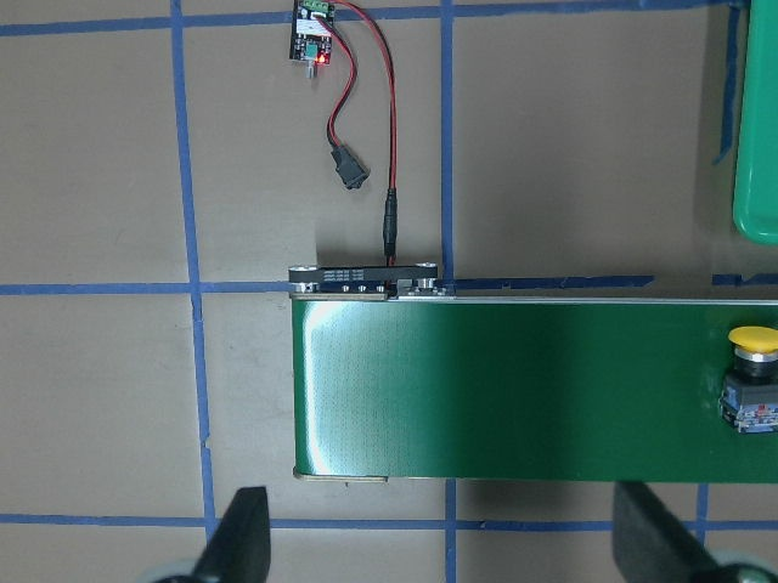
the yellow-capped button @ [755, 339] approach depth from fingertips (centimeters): 27.6
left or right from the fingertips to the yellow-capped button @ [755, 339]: right
